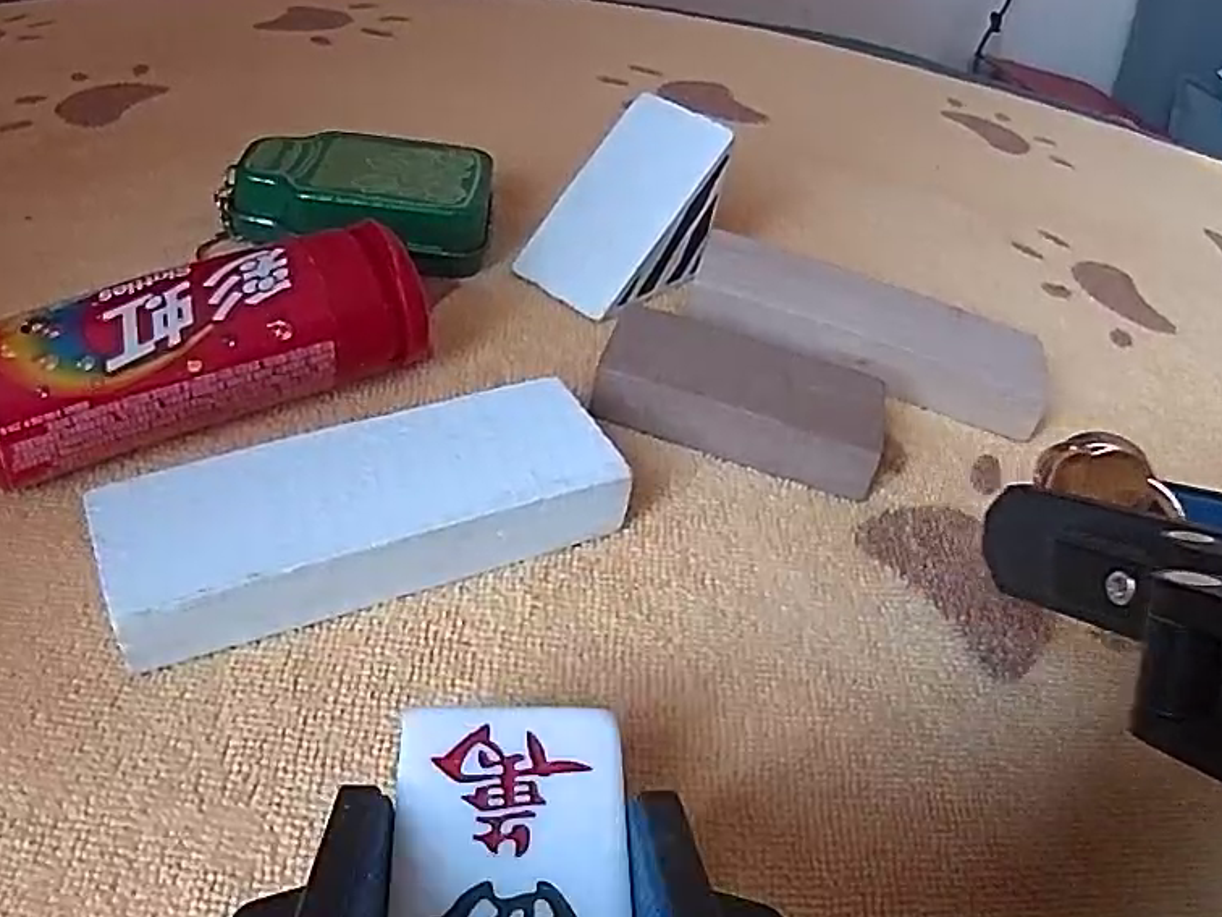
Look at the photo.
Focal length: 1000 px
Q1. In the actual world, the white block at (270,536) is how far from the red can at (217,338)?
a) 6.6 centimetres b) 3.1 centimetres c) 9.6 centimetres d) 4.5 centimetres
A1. d)

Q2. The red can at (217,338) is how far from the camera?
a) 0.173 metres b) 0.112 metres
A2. a)

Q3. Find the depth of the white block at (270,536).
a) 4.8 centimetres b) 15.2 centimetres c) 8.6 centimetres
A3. b)

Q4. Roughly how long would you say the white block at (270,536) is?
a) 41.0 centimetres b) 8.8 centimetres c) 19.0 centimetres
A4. b)

